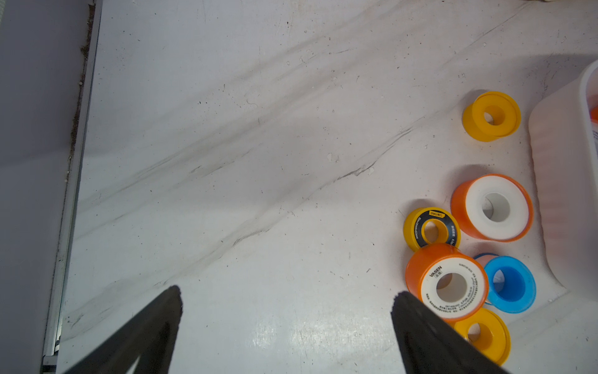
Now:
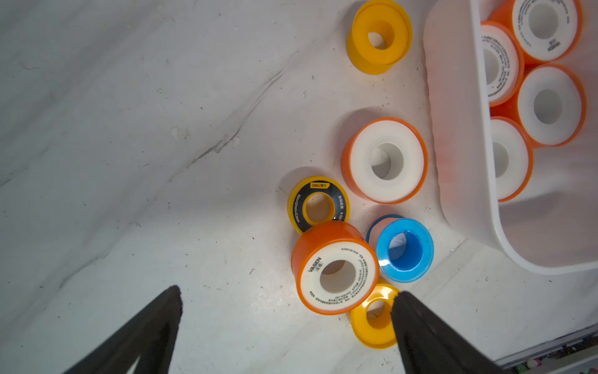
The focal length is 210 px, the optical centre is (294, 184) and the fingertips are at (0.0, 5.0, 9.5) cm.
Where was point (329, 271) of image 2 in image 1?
[439, 284]
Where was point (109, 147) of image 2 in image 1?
[285, 158]
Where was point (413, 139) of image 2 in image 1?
[519, 194]
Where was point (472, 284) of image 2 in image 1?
[572, 340]
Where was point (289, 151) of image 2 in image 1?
[410, 185]
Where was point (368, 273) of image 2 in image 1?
[477, 292]
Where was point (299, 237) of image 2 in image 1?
[416, 251]
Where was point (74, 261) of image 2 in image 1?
[247, 229]
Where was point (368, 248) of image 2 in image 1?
[481, 269]
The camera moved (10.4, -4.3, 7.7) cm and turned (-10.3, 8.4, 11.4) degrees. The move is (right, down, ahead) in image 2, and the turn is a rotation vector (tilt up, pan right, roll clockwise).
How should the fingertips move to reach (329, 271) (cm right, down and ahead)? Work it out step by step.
Match in image 1: (439, 284)
Lens distortion: small
With the camera's turn undone = (439, 284) rotated by (10.3, -8.4, -11.4) degrees = (402, 212)
Shift in x = 402 - 329 = 73 px
Pixels from centre = 402 - 294 = 108 px
Depth = (focal length * move right - pixels from centre * move ahead) / shift = (210 * 10.4 - 108 * 7.7) / 73 = (2184 - 831.6) / 73 = 1352.4 / 73 = 18.5 cm
Right of the camera ≈ 3.1 cm
Down from the camera ≈ 7.2 cm
From the fingertips = (right, down, depth) - fingertips = (3.1, 7.2, 18.5) - (0.0, 5.0, 9.5) = (3.1, 2.2, 9.0) cm
Would the fingertips close on that exact spot? no
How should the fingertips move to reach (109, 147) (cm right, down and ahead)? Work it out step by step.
Match in image 1: (285, 158)
Lens distortion: small
With the camera's turn undone = (285, 158) rotated by (10.3, -8.4, -11.4) degrees = (244, 123)
Shift in x = 244 - 109 = 135 px
Pixels from centre = 244 - 294 = -50 px
Depth = (focal length * move right - pixels from centre * move ahead) / shift = (210 * 10.4 - (-50) * 7.7) / 135 = (2184 - (-385)) / 135 = 2569 / 135 = 19.0 cm
Right of the camera ≈ -16.8 cm
Down from the camera ≈ -3.1 cm
From the fingertips = (right, down, depth) - fingertips = (-16.8, -3.1, 19.0) - (0.0, 5.0, 9.5) = (-16.8, -8.1, 9.5) cm
Would the fingertips close on that exact spot? no
